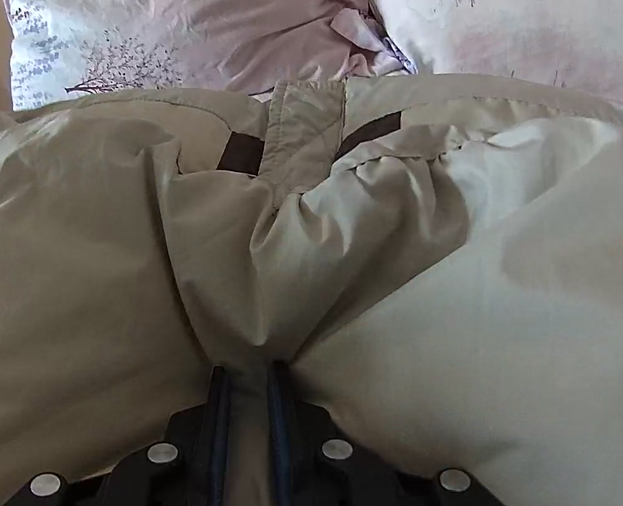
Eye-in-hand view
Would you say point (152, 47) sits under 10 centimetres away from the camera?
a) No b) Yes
a
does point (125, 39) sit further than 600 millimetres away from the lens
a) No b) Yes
a
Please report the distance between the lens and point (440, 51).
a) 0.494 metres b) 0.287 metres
b
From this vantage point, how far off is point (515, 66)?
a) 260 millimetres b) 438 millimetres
a
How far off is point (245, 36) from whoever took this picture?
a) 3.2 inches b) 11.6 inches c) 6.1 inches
b
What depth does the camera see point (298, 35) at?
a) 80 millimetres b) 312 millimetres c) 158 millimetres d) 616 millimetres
b
